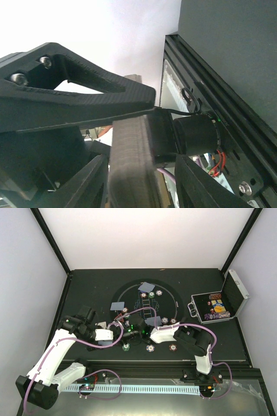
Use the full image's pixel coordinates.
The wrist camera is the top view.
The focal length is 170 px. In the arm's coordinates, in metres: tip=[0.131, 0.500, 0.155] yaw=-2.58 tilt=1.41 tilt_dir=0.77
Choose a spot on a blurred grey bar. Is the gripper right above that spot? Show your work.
Blurred grey bar: at (129, 164)
Spot straight below the gripper: (141, 163)
Gap right in the image ≈ 0.014 m (measured parallel to the ground, though from here the point appears left of the landing spot)
Gap up in the image ≈ 0.023 m
Image right, in the arm's axes = (cos(yaw), sin(yaw)) = (cos(-2.58), sin(-2.58)) = (-0.846, -0.533)
Image up, in the arm's axes = (-sin(yaw), cos(yaw)) = (0.533, -0.846)
Move = gap right · image right + gap up · image up = 0.014 · (-0.846, -0.533) + 0.023 · (0.533, -0.846) = (0.000, -0.027) m
Goal = tip + move = (0.131, 0.500) + (0.000, -0.027) = (0.131, 0.473) m
Distance to move = √(0.000² + (-0.027)²) = 0.027 m
Lined up (within 0.02 m)? 0.027 ≥ 0.02, so no
